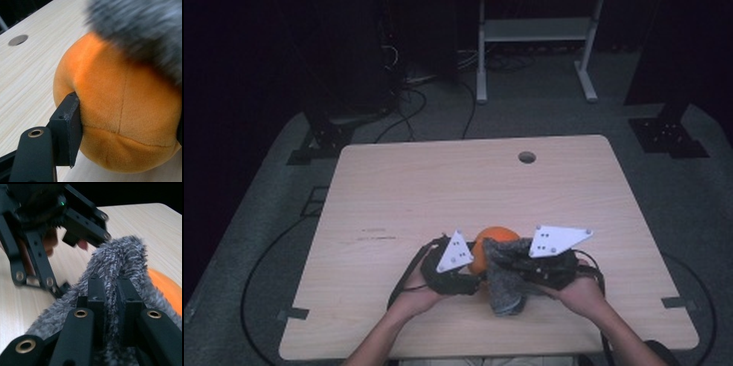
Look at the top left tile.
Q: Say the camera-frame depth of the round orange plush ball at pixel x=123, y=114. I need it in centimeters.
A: 7.9cm
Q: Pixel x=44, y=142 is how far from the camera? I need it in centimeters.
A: 6.4cm
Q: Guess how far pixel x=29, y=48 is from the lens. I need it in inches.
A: 15.4in
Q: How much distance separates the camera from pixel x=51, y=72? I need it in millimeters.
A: 312mm
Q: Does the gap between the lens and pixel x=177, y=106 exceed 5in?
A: Nope
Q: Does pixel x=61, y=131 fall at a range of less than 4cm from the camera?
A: Nope
